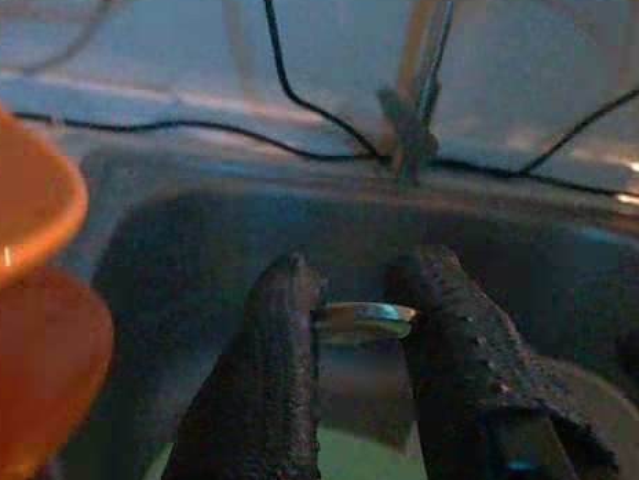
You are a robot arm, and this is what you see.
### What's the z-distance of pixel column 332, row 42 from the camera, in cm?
It's 47.8 centimeters away.

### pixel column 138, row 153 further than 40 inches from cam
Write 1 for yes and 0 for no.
0

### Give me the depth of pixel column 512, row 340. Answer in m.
It's about 0.072 meters away.

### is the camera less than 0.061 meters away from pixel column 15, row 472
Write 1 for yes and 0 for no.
0

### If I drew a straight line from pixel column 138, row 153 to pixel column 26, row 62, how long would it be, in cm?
roughly 12.5 centimeters

